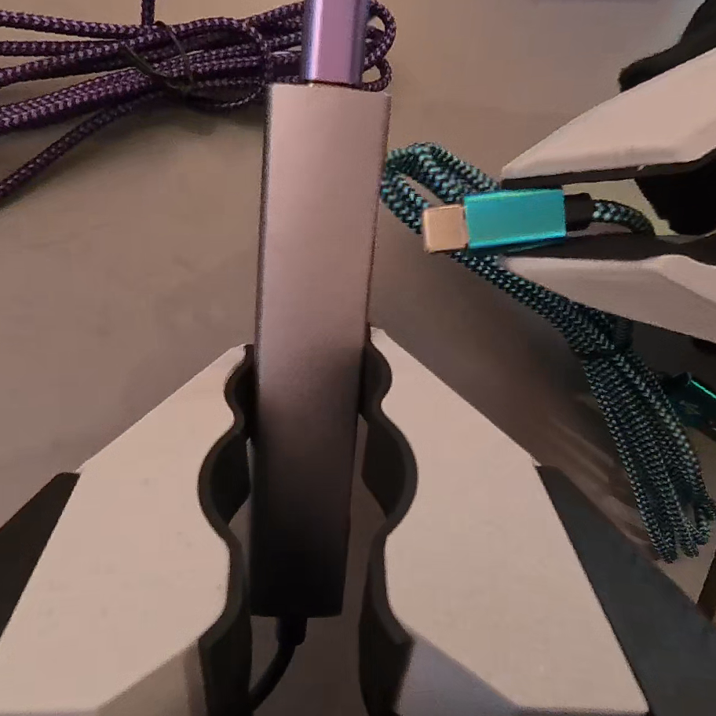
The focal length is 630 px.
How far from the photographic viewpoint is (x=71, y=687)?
0.060 metres

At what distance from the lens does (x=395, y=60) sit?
24.2 cm

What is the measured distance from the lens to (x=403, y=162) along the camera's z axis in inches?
6.43

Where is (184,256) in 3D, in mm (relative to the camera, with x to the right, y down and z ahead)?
(-52, -29, 185)

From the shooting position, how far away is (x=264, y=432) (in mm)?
119

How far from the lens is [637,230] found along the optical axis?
0.131 metres

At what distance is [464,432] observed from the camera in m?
0.102

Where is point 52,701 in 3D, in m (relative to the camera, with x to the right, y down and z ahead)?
(-0.031, 0.035, 0.058)

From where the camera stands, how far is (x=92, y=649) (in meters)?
0.064

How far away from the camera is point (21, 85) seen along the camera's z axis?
181 millimetres

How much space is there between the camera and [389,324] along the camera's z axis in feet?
0.676
